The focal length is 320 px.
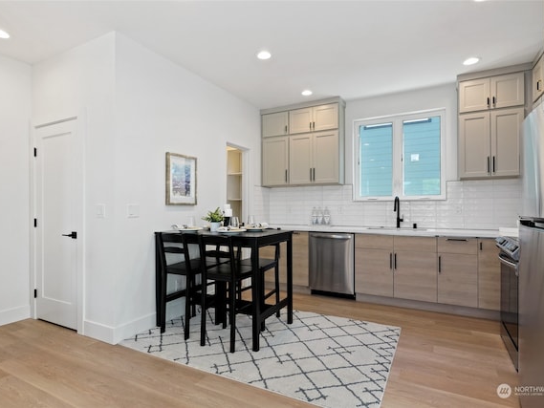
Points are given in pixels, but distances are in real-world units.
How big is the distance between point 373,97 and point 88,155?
380 centimetres

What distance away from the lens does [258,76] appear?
12.8 ft

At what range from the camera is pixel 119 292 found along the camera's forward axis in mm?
2821

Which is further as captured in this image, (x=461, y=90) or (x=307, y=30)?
(x=461, y=90)

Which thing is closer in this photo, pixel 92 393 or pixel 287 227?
pixel 92 393

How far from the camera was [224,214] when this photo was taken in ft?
11.1

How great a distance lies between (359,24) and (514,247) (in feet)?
7.04

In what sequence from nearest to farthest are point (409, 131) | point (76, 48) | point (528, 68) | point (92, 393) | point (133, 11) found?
point (92, 393), point (133, 11), point (76, 48), point (528, 68), point (409, 131)

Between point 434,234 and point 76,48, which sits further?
point 434,234

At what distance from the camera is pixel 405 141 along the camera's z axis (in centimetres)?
457

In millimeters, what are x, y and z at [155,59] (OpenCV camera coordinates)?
(-1194, -1476, 3245)

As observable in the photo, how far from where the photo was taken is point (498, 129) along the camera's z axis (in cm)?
373

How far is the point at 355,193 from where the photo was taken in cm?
486

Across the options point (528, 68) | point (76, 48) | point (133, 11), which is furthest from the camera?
point (528, 68)

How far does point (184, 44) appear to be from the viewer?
309 cm

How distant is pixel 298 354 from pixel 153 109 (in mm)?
2661

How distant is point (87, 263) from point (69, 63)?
197 centimetres

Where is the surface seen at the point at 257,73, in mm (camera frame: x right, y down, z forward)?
(-172, -1549, 3791)

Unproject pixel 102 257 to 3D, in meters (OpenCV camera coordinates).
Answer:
(-1.54, 0.49, 2.87)

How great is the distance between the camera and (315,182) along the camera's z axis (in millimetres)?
4832

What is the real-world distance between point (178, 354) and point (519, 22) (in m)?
3.99

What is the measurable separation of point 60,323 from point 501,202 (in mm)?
5134

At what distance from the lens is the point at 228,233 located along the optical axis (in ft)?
9.65
